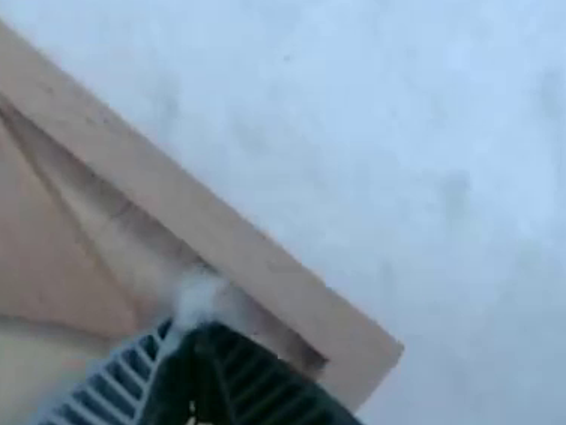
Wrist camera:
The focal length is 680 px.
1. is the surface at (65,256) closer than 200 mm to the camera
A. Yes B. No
A. Yes
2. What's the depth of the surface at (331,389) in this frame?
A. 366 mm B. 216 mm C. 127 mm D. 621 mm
C. 127 mm
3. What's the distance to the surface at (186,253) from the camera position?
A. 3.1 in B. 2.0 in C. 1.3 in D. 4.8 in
D. 4.8 in
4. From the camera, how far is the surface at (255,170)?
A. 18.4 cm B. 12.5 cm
B. 12.5 cm
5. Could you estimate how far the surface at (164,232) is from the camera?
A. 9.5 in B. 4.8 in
B. 4.8 in
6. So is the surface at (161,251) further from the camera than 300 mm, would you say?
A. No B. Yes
A. No
